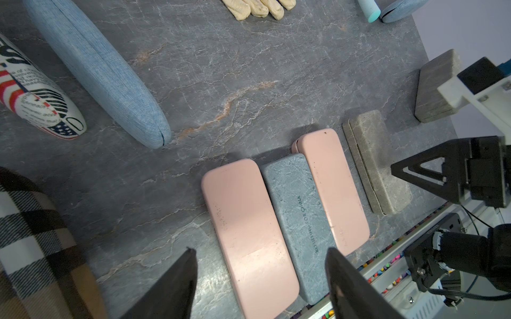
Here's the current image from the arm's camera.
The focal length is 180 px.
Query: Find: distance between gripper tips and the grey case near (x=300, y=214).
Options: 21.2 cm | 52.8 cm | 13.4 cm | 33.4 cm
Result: 13.4 cm
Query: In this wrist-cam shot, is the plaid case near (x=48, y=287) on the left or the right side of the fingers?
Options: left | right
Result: left
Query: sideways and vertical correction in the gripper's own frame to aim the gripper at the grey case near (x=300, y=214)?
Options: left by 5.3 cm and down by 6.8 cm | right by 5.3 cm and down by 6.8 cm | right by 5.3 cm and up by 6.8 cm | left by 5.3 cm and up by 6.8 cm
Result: right by 5.3 cm and down by 6.8 cm
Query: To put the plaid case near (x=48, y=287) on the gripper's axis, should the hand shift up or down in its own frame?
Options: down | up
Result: down
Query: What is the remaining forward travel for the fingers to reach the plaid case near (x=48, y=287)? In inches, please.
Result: 0.2 in
